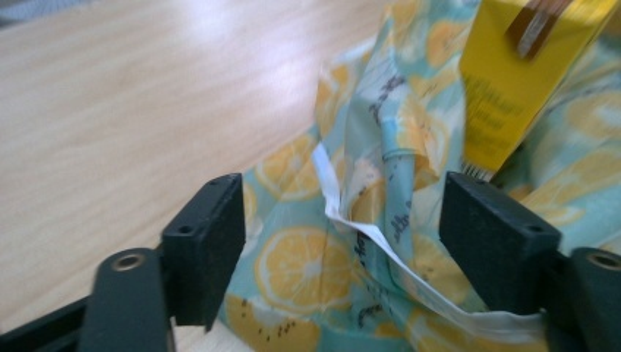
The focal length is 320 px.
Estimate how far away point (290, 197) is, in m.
0.182
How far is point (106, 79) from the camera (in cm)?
27.9
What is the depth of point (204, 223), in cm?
7.2
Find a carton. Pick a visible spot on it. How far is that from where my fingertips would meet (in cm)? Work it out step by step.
Where the fingertips would meet: pixel (337, 197), depth ≈ 11.4 cm
Carton: pixel (514, 88), depth ≈ 14.0 cm
Forward = object depth - fingertip depth = 14.0 - 11.4 = 2.6 cm
Right of the fingertips ≈ 8.1 cm
Down from the fingertips ≈ -4.6 cm
Straight-line distance = √(forward² + right² + down²) = √(2.6² + 8.1² + (-4.6)²) = 9.7 cm
